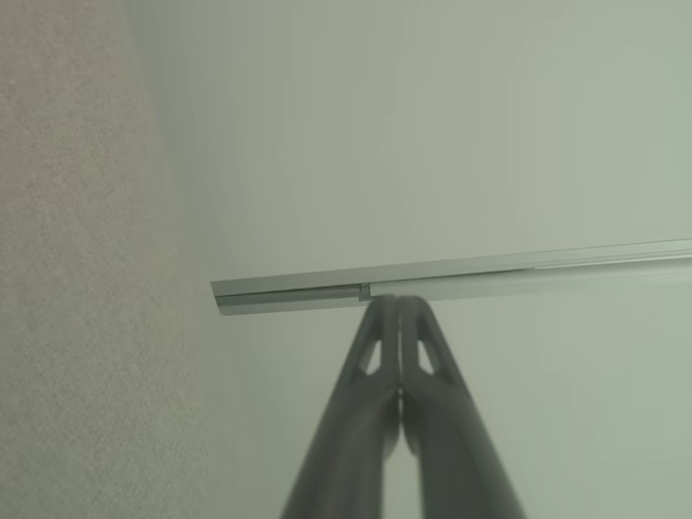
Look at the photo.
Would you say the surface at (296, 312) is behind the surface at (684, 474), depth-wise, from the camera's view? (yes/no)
No
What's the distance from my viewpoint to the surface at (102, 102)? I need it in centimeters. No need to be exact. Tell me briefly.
Close to 31 cm.
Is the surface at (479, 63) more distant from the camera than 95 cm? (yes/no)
No
